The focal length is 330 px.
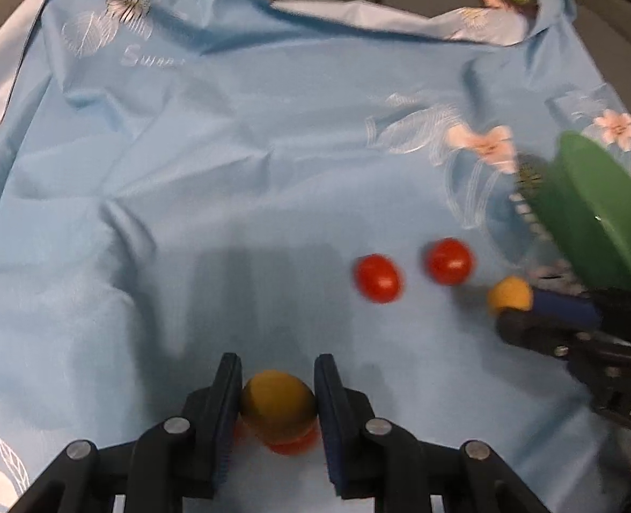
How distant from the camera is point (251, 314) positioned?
0.178 meters

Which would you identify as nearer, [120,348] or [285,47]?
[120,348]

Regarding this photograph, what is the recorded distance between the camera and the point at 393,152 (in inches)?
10.00

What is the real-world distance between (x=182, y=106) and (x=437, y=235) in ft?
0.729

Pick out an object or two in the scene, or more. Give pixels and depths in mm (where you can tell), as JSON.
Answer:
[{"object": "yellow-brown round fruit", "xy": [277, 403], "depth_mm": 99}, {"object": "blue flowered cloth", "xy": [173, 172], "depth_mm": 191}, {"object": "green bowl", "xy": [603, 214]}]

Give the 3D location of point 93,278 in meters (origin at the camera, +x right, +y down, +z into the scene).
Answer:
(-0.112, 0.010, 0.139)

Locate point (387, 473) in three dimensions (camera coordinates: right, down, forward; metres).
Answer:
(0.017, 0.047, 0.060)

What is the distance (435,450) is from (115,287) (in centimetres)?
15.1

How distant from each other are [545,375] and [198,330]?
0.228 m

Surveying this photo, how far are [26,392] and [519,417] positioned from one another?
0.977ft

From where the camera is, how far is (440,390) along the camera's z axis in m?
0.167

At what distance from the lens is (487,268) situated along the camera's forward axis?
0.221 meters

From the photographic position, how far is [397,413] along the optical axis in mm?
158

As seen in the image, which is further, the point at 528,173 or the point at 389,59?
the point at 389,59

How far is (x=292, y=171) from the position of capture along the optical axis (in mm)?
224

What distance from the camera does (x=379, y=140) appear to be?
24.7cm

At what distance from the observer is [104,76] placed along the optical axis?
287 millimetres

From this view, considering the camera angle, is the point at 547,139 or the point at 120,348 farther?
the point at 547,139
